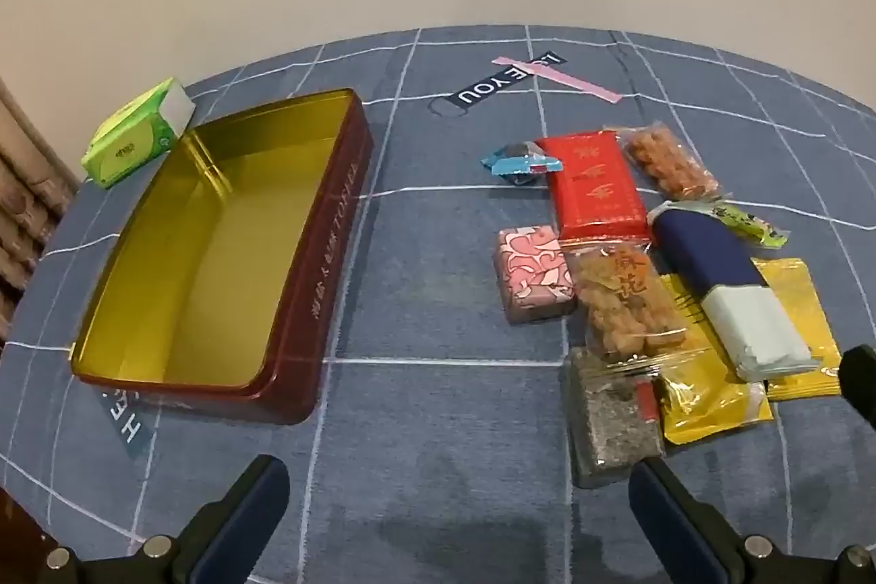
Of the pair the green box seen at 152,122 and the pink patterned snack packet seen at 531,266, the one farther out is the green box.
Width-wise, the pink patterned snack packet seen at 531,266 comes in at 3.6cm.
